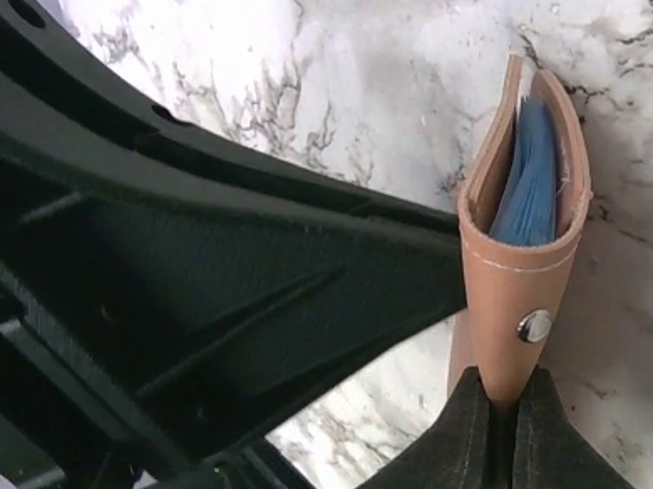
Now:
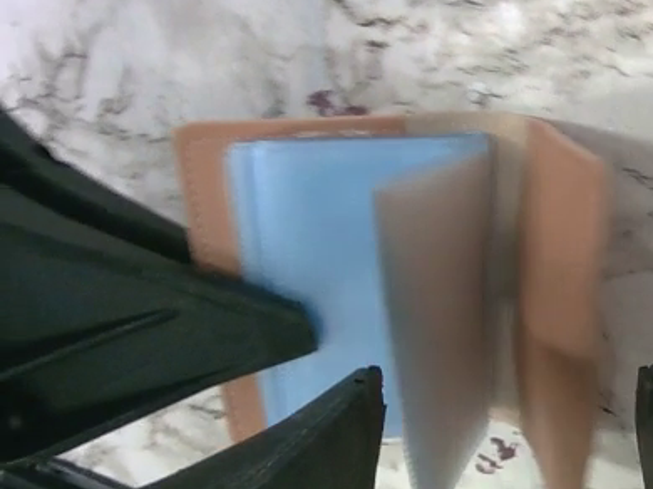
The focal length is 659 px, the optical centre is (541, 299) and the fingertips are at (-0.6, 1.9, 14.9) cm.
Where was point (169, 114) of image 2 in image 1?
[362, 158]
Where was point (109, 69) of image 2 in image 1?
[316, 104]
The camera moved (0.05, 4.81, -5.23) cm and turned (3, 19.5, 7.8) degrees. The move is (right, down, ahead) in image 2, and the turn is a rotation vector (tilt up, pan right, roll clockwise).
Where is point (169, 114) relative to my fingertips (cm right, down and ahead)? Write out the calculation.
Same point in image 1: (362, 158)
Lens distortion: small
Without the rotation = (362, 158) rotated by (-3, -19.5, -7.8) degrees = (69, 219)
Parallax in y = 219 - 114 = 105 px
Pixels from centre = 219 - 299 = -80 px
Depth = (focal length · move down - pixels from centre · move ahead) / parallax = (659 · 4.81 - (-80) · (-5.23)) / 105 = (3169.79 - 418.4) / 105 = 2751.39 / 105 = 26.2 cm
Right of the camera ≈ -15.0 cm
Down from the camera ≈ -7.4 cm
From the fingertips = (right, down, depth) - fingertips = (-15.0, -7.4, 26.2) - (-0.6, 1.9, 14.9) = (-14.4, -9.3, 11.3) cm
Is that point where the fingertips would close? no
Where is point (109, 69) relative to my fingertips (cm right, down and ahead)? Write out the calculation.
Same point in image 1: (316, 104)
Lens distortion: small
Without the rotation = (316, 104) rotated by (-3, -19.5, -7.8) degrees = (-3, 160)
Parallax in x = -3 - 109 = -112 px
Pixels from centre = -3 - 541 = -544 px
Depth = (focal length · move right - pixels from centre · move ahead) / parallax = (659 · 0.05 - (-544) · (-5.23)) / (-112) = (32.95 - 2845.12) / (-112) = -2812.17 / (-112) = 25.1 cm
Right of the camera ≈ -16.7 cm
Down from the camera ≈ -8.9 cm
From the fingertips = (right, down, depth) - fingertips = (-16.7, -8.9, 25.1) - (-0.6, 1.9, 14.9) = (-16.1, -10.8, 10.2) cm
Is that point where the fingertips would close? no
